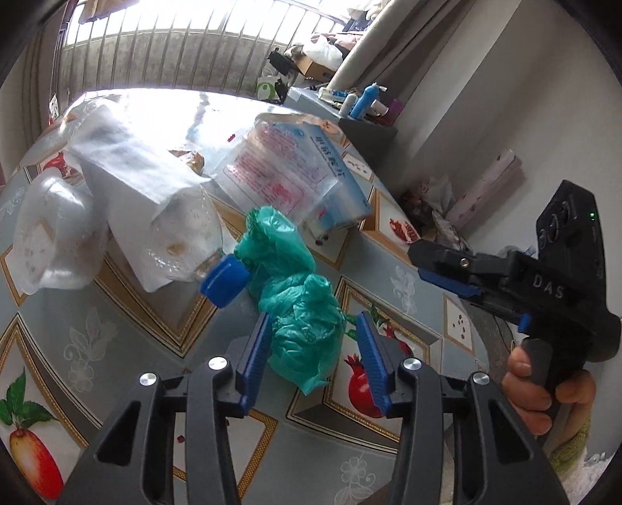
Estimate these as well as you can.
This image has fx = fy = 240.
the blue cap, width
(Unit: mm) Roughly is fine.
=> 30 mm
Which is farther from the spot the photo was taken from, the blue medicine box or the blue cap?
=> the blue medicine box
